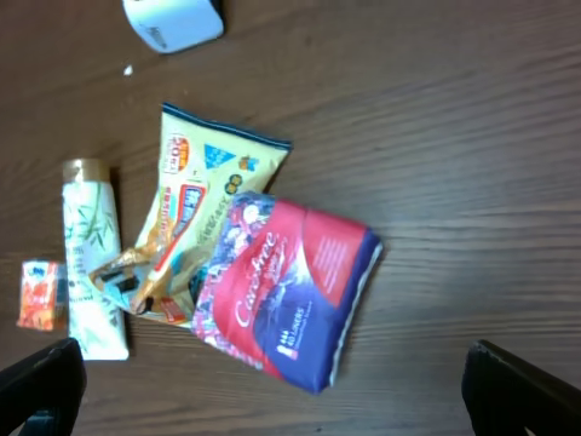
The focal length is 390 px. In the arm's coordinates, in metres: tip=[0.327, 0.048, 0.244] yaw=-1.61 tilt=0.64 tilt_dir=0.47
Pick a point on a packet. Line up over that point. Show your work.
Packet: pixel (292, 262)
Where the gripper would land: (374, 293)
Error right in the image ≈ -0.055 m
Error up in the image ≈ 0.026 m
Image right, in the arm's axes = (cos(yaw), sin(yaw)) = (cos(-1.61), sin(-1.61)) = (-0.039, -0.999)
Image up, in the arm's axes = (-sin(yaw), cos(yaw)) = (0.999, -0.039)
Move = error right * image right + error up * image up = -0.055 * (-0.039, -0.999) + 0.026 * (0.999, -0.039) = (0.028, 0.054) m
New position = tip + move = (0.327, 0.048) + (0.028, 0.054) = (0.355, 0.102) m
Distance to move = sqrt(0.028^2 + 0.054^2) = 0.061 m
Lined up before moving (within 0.02 m)? 0.061 >= 0.02, so no
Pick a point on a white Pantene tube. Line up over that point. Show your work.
White Pantene tube: pixel (93, 246)
Where the gripper would land: (374, 293)
Error right in the image ≈ -0.281 m
Error up in the image ≈ 0.041 m
Image right, in the arm's axes = (cos(yaw), sin(yaw)) = (cos(-1.61), sin(-1.61)) = (-0.039, -0.999)
Image up, in the arm's axes = (-sin(yaw), cos(yaw)) = (0.999, -0.039)
Move = error right * image right + error up * image up = -0.281 * (-0.039, -0.999) + 0.041 * (0.999, -0.039) = (0.052, 0.279) m
New position = tip + move = (0.327, 0.048) + (0.052, 0.279) = (0.379, 0.327) m
Distance to move = sqrt(0.052^2 + 0.279^2) = 0.284 m
Lined up before moving (within 0.02 m)? 0.284 >= 0.02, so no
